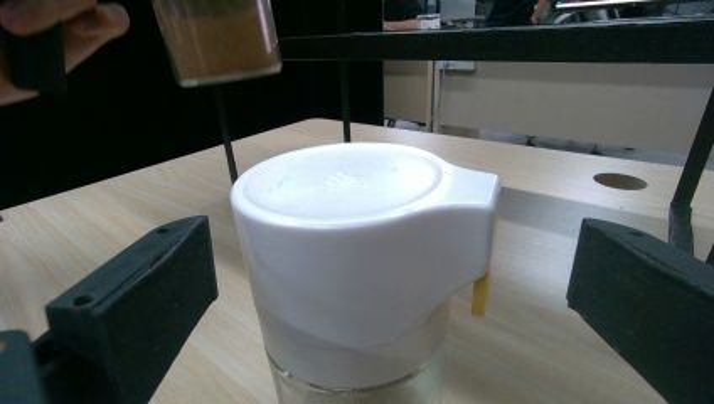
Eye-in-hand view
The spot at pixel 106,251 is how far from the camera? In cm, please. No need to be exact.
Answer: Approximately 38 centimetres
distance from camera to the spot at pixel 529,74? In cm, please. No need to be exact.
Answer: Approximately 153 centimetres
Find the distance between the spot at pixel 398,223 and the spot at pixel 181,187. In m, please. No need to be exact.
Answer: Approximately 0.52 metres
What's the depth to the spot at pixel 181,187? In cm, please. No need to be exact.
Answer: Approximately 53 centimetres
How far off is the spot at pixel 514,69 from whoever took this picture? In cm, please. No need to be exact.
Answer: Approximately 155 centimetres
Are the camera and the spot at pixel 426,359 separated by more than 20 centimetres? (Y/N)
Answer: N
